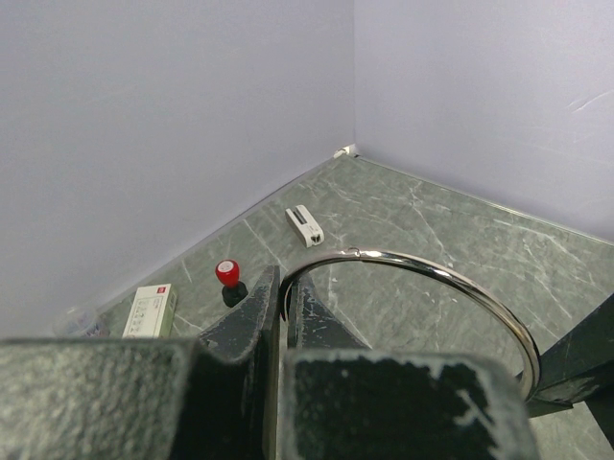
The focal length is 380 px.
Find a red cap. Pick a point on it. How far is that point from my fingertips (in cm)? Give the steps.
Where the fingertips would meet: at (309, 280), depth: about 14.9 cm
Red cap: at (226, 270), depth: about 55.6 cm
Ahead = object depth - fingertip depth = 55.6 - 14.9 = 40.7 cm
Right of the fingertips: about -11.8 cm
Down from the fingertips: about 3.7 cm
Distance = sqrt(ahead^2 + right^2 + down^2) = sqrt(40.7^2 + (-11.8)^2 + 3.7^2) = 42.5 cm
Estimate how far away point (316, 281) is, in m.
0.622
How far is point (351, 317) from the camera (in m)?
0.561
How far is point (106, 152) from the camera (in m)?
0.549
